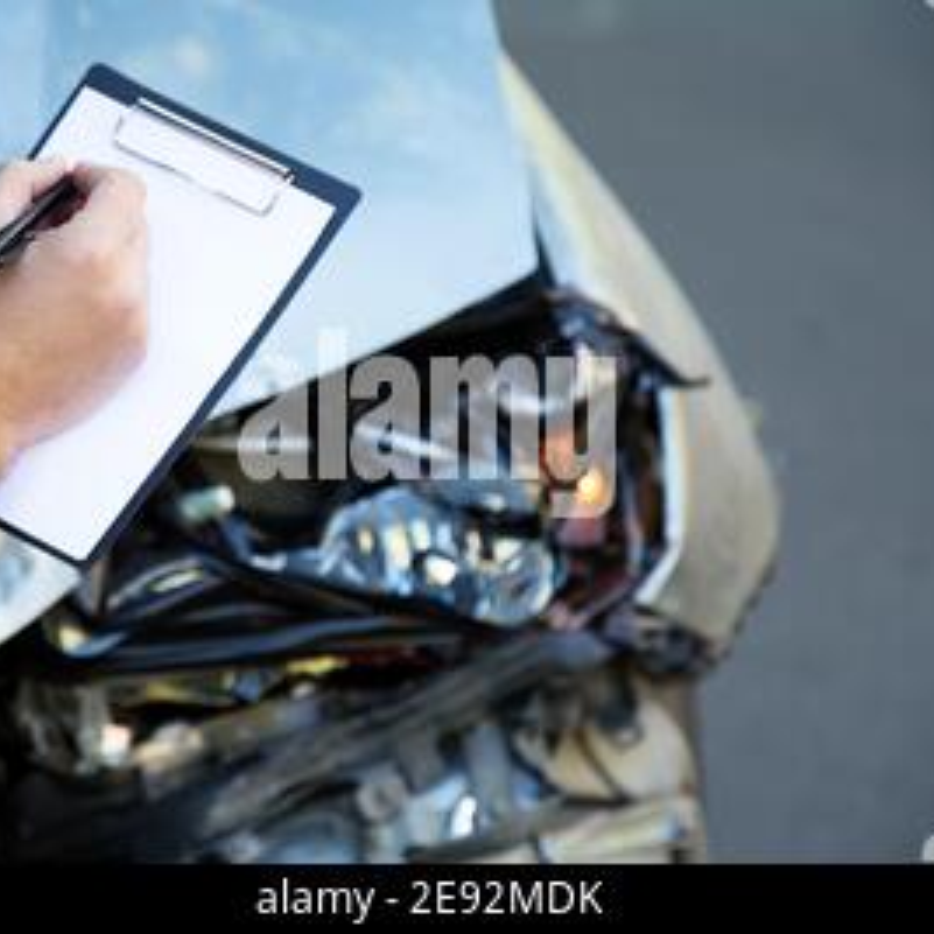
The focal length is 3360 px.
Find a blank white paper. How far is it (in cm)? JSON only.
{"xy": [183, 334], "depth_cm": 205.7}
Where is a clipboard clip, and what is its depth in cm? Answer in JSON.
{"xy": [204, 159], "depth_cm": 212.1}
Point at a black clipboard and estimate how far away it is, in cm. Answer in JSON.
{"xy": [271, 316], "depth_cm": 206.5}
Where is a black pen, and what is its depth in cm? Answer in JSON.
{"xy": [22, 225], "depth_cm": 199.1}
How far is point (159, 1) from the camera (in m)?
2.433
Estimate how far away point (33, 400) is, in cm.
199.0
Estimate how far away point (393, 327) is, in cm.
239.4
